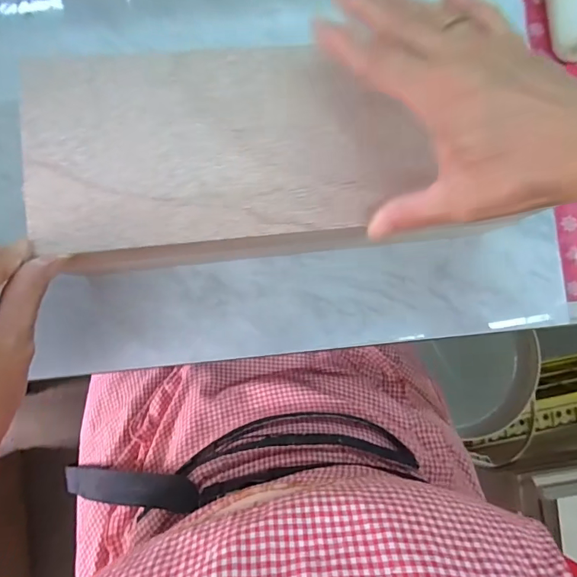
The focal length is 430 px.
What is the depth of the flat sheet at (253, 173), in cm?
27.9
